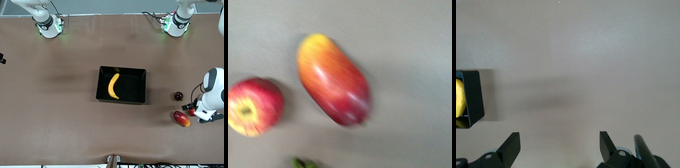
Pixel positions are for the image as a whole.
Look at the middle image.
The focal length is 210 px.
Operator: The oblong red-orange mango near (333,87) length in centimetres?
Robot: 11.7 cm.
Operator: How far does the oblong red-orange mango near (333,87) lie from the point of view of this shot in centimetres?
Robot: 22.7 cm.
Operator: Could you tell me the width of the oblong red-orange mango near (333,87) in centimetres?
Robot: 6.1 cm.
